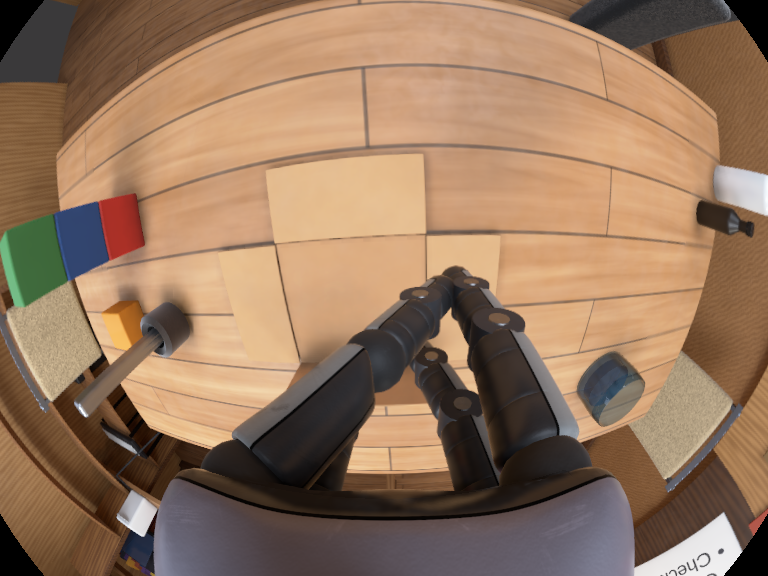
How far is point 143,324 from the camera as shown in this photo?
0.29 metres

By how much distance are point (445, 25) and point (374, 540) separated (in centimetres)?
38.6

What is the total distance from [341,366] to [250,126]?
32.4cm

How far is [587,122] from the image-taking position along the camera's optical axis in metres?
0.23

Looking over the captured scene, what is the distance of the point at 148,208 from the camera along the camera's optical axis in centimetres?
29.0

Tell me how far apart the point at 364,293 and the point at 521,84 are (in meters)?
0.33

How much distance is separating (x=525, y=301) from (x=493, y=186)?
0.16m

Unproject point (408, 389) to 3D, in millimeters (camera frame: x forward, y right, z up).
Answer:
(305, 29, -122)

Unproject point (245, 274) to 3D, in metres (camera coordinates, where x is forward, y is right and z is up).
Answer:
(0.319, -0.181, 0.018)

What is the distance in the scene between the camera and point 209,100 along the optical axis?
9.28 inches

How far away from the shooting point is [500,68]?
0.22m

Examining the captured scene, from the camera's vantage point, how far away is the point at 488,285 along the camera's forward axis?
0.348 feet

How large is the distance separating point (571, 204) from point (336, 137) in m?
0.30

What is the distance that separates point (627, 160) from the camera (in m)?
0.24

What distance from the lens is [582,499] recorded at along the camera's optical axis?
0.068 ft

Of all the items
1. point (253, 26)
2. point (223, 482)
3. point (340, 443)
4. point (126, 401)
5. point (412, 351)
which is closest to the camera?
point (223, 482)

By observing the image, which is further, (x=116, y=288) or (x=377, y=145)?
(x=116, y=288)

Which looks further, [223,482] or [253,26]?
[253,26]

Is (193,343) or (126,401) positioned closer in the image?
(193,343)

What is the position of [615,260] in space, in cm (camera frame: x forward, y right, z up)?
(30.0, 35.2, 4.2)

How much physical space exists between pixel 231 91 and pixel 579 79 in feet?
1.47

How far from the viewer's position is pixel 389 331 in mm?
79

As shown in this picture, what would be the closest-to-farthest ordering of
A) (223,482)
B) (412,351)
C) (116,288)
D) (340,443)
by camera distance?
(223,482) → (340,443) → (412,351) → (116,288)
